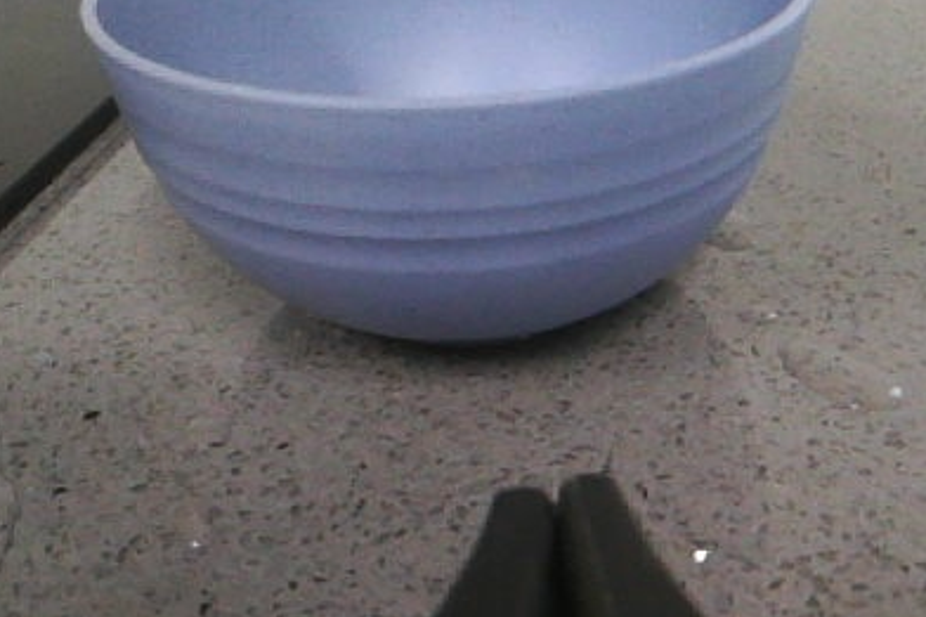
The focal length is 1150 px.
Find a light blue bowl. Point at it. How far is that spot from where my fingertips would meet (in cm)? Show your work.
Where the fingertips would meet: pixel (568, 568), depth ≈ 11.7 cm
Light blue bowl: pixel (454, 114), depth ≈ 18.5 cm
Forward = object depth - fingertip depth = 18.5 - 11.7 = 6.8 cm
Right of the fingertips ≈ -1.8 cm
Down from the fingertips ≈ -5.4 cm
Distance = sqrt(forward^2 + right^2 + down^2) = sqrt(6.8^2 + (-1.8)^2 + (-5.4)^2) = 8.9 cm
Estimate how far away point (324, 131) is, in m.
0.184
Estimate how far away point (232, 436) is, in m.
0.228
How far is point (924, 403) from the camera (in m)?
0.232
